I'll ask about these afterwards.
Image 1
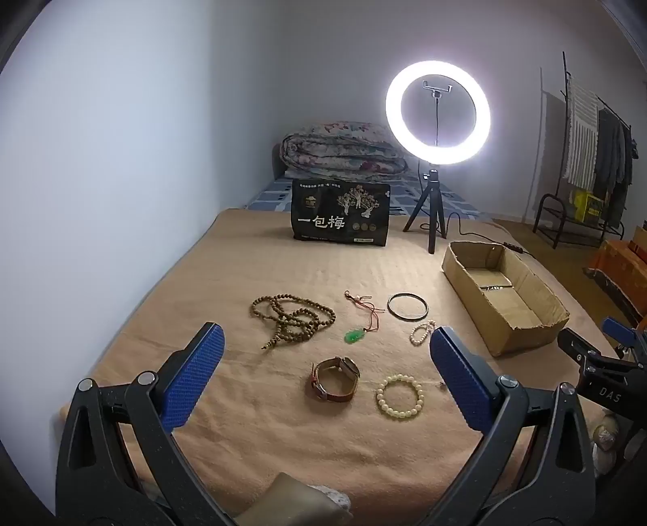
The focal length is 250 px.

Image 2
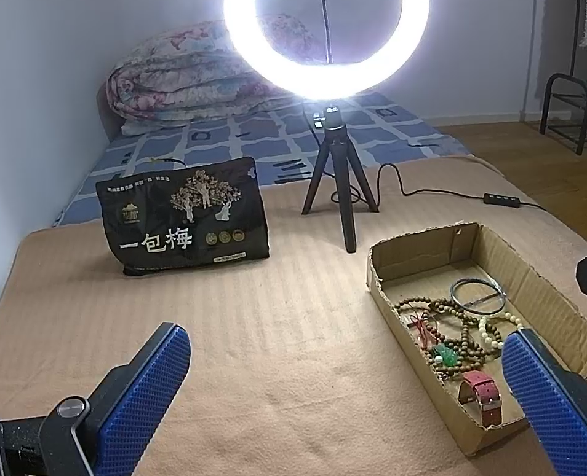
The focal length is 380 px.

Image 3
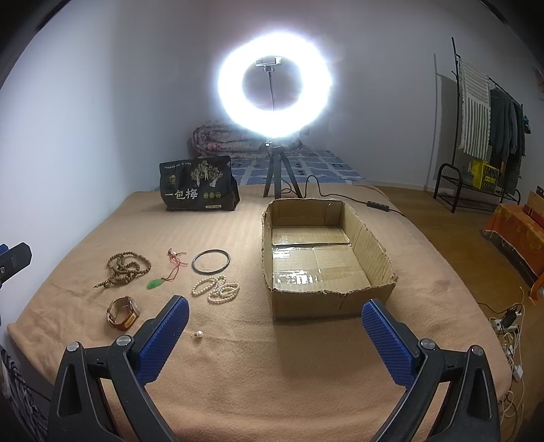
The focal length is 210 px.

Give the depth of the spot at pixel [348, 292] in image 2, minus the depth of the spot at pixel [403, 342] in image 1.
0.143 m

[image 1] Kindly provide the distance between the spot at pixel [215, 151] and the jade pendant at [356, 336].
0.647 m

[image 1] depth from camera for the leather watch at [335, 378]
0.281 m

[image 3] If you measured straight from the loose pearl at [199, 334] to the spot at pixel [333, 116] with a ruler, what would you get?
1.832 m

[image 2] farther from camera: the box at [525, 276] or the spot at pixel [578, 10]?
the spot at pixel [578, 10]

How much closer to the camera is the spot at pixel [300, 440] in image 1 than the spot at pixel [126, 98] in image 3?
0.344 m

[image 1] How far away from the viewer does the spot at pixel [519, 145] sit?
1.501 m

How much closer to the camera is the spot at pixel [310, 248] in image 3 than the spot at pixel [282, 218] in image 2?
0.245 m

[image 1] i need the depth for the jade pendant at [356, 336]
0.344 m

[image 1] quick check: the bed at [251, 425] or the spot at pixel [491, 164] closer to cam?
the bed at [251, 425]

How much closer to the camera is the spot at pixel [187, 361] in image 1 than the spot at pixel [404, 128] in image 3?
1.422 m

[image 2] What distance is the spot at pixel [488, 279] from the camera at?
0.441 m

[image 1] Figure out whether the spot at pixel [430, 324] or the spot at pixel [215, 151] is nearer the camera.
the spot at pixel [430, 324]

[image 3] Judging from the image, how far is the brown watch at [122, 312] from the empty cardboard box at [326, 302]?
0.308 m

